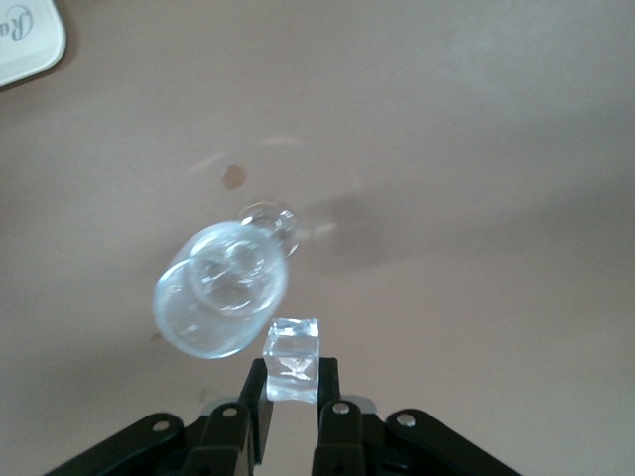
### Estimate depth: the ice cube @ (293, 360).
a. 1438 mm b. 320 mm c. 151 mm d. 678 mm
c. 151 mm

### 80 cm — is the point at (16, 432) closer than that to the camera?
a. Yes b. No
a. Yes

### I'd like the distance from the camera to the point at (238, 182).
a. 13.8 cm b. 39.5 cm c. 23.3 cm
b. 39.5 cm

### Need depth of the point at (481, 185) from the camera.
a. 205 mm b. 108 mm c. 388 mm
c. 388 mm

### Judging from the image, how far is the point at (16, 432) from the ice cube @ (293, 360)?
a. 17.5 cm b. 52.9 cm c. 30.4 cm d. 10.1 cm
b. 52.9 cm

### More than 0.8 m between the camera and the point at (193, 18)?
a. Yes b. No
b. No

